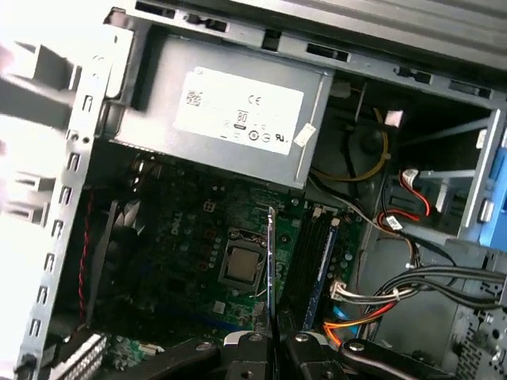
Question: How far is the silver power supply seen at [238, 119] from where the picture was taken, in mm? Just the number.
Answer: 207

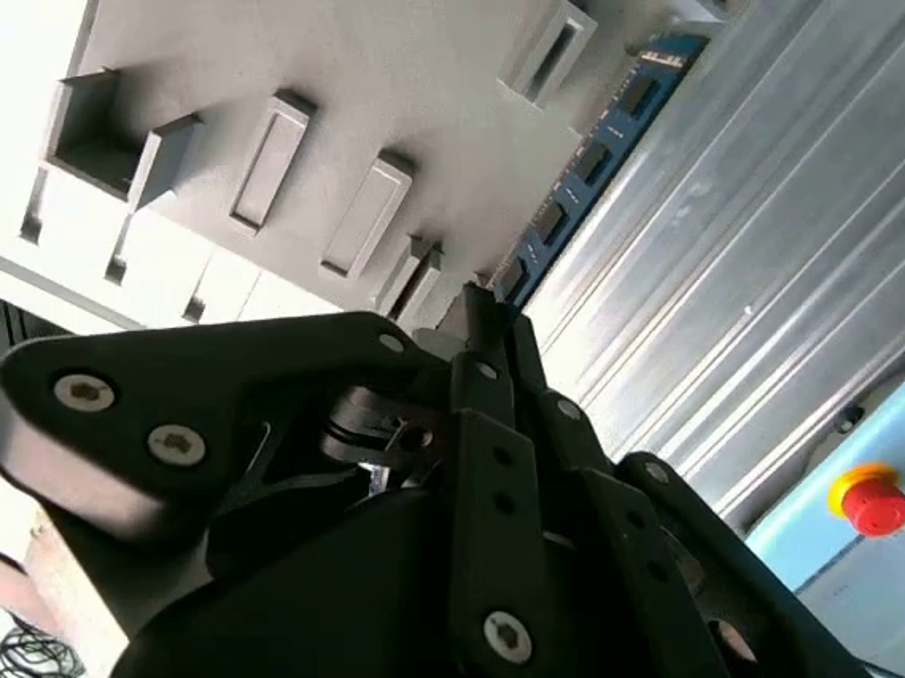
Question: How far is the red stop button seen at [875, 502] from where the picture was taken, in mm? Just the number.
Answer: 307

